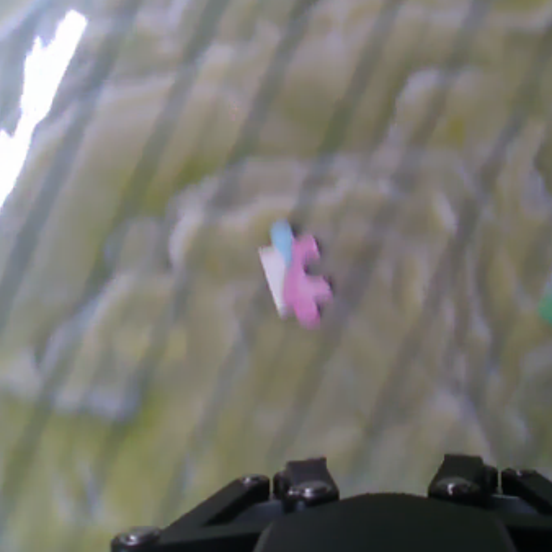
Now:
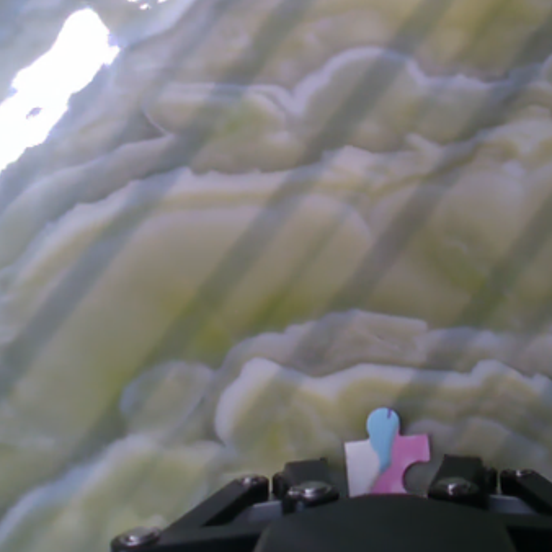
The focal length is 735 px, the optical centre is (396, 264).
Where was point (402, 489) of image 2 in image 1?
[305, 276]
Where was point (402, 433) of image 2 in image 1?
[298, 240]
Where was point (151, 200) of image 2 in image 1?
[89, 115]
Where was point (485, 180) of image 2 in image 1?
[318, 52]
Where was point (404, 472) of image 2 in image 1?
[304, 266]
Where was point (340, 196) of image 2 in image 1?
[219, 85]
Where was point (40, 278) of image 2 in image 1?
[29, 184]
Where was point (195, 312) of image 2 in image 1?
[138, 187]
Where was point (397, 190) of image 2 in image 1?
[257, 72]
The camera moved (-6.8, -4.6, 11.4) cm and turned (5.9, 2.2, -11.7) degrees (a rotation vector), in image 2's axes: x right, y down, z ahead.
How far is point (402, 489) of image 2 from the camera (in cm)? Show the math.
Same point in image 1: (305, 276)
Lens distortion: small
With the camera's turn undone = (305, 276) rotated by (-5.9, -2.2, 11.7) degrees = (267, 330)
Shift in y = 330 - 489 = -159 px
Pixels from centre = 330 - 264 = 66 px
Depth = (focal length * move down - pixels from centre * move ahead) / shift = (735 * (-4.6) - 66 * 11.4) / (-159) = (-3381 - 752.4) / (-159) = -4133.4 / (-159) = 26.0 cm
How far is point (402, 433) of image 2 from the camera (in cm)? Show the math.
Same point in image 1: (298, 240)
Lens distortion: small
With the camera's turn undone = (298, 240) rotated by (-5.9, -2.2, 11.7) degrees = (268, 293)
Shift in y = 293 - 433 = -140 px
Pixels from centre = 293 - 264 = 29 px
Depth = (focal length * move down - pixels from centre * move ahead) / shift = (735 * (-4.6) - 29 * 11.4) / (-140) = (-3381 - 330.6) / (-140) = -3711.6 / (-140) = 26.5 cm
